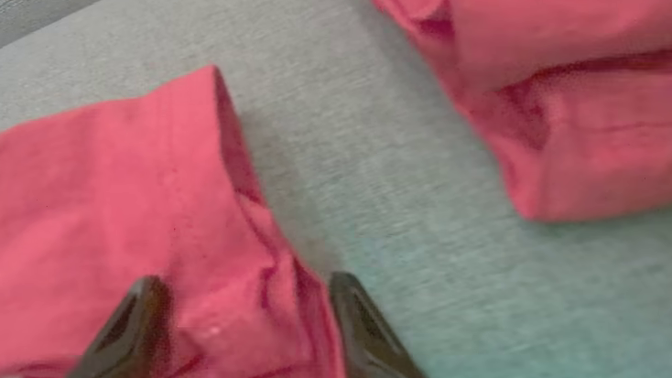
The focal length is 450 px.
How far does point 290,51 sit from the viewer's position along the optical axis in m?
0.151

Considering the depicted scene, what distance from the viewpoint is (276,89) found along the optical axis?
0.140m

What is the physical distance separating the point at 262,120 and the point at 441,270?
66 millimetres

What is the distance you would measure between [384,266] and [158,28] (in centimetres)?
14.4

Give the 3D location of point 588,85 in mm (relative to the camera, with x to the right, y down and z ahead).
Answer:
(45, -18, 96)

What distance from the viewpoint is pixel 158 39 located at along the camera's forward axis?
17.5 centimetres

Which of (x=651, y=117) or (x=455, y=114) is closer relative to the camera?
(x=651, y=117)

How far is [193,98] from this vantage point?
11.5 centimetres

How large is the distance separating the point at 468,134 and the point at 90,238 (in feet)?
0.306

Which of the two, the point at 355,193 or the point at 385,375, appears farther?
the point at 355,193

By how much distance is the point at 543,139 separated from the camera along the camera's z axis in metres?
0.104

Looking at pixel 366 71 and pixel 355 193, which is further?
pixel 366 71

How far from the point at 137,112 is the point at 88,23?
129 millimetres

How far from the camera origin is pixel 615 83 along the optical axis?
0.094 meters

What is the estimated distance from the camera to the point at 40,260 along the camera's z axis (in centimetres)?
9.3

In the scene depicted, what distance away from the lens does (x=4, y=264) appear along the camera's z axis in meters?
0.093

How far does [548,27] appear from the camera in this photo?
0.302 ft

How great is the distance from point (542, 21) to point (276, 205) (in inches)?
2.46

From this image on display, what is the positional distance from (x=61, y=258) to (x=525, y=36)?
10.5cm

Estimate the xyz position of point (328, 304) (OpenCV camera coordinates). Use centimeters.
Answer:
(-0.1, 2.4, 9.2)

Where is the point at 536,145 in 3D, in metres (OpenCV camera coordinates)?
(0.040, -0.008, 0.105)

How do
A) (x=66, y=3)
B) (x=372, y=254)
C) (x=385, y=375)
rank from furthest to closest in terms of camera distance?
(x=66, y=3) > (x=372, y=254) > (x=385, y=375)

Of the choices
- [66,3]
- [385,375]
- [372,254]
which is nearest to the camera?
[385,375]
